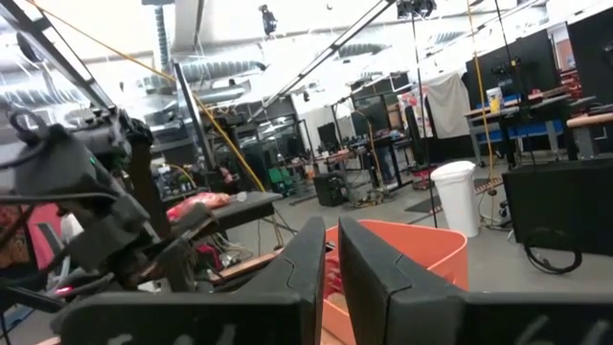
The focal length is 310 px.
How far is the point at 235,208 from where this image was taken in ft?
3.603

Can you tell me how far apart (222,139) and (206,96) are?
412.7cm

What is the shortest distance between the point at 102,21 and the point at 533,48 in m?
4.291

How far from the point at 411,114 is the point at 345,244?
4.361m

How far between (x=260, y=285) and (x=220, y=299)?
27mm

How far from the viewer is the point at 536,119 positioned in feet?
7.179

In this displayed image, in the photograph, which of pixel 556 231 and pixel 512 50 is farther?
pixel 512 50

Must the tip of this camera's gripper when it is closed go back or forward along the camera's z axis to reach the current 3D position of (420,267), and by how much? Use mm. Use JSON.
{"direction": "back", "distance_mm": 41}

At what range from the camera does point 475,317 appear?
0.121 ft

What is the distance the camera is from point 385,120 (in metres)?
4.345

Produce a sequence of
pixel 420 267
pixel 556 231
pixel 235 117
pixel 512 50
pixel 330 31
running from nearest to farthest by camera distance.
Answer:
pixel 420 267, pixel 235 117, pixel 556 231, pixel 512 50, pixel 330 31

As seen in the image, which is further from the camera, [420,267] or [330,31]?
[330,31]

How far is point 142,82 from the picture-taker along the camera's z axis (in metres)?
4.667

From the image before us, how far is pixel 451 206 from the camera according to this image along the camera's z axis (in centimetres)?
249.9

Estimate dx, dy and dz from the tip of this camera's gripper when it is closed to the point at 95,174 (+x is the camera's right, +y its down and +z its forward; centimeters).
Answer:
(-21.9, -1.7, 19.8)

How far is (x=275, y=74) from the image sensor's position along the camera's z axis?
211.96 inches

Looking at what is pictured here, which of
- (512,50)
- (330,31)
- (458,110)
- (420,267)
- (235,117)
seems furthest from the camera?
(330,31)

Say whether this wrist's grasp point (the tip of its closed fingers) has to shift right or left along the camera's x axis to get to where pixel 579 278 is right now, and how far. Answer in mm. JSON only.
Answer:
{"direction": "right", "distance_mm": 1448}

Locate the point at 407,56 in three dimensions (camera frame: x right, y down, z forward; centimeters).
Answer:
(175.5, -200.4, 527.0)

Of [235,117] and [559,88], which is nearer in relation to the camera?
[235,117]

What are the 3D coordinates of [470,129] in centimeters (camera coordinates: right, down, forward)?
(190.7, -50.4, 354.3)

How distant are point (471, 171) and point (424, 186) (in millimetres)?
1889

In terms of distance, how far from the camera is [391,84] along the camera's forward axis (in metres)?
5.163

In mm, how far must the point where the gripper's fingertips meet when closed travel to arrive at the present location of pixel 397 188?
4539

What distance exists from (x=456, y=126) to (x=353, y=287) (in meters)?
4.055

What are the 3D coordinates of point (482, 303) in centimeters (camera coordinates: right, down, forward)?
(2.1, 1.5, 3.6)

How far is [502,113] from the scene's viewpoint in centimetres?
236.4
